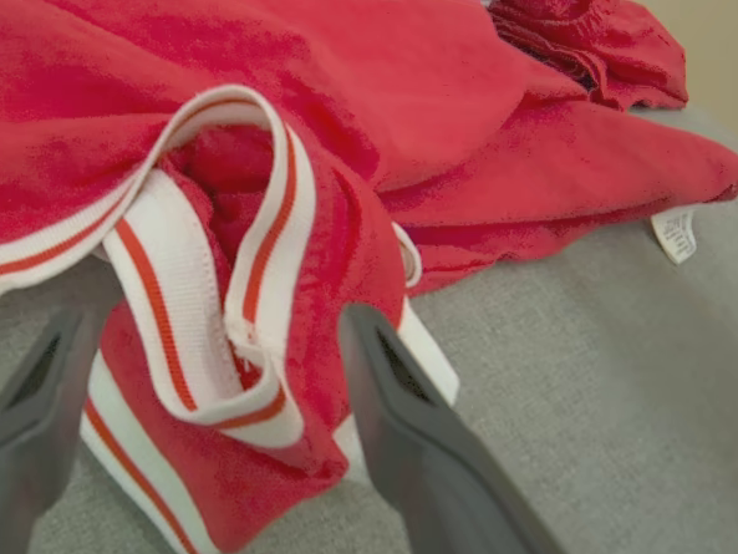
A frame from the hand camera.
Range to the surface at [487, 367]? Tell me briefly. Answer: Roughly 8.9 inches.
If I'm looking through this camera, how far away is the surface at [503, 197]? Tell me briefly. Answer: About 10.3 inches from the camera.
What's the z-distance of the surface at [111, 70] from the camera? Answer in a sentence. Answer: The camera is 6.0 inches from the surface at [111, 70].
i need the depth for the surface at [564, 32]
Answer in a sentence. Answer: I'd estimate 16.0 inches.
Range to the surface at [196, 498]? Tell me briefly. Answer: Depth: 5.5 inches.
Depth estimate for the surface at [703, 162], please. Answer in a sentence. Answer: I'd estimate 13.0 inches.
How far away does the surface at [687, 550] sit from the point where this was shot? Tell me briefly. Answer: Maybe 9.1 inches.
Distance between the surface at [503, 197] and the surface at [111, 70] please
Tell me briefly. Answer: About 6.4 inches, straight-line.
